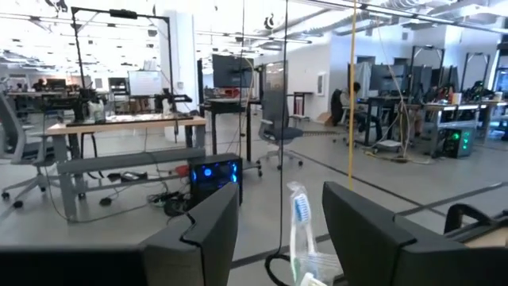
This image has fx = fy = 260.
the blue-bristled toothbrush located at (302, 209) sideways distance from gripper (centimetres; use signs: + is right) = +3.9
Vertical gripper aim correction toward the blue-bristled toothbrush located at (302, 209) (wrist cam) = down
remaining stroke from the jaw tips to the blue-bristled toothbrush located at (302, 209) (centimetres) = 14.4
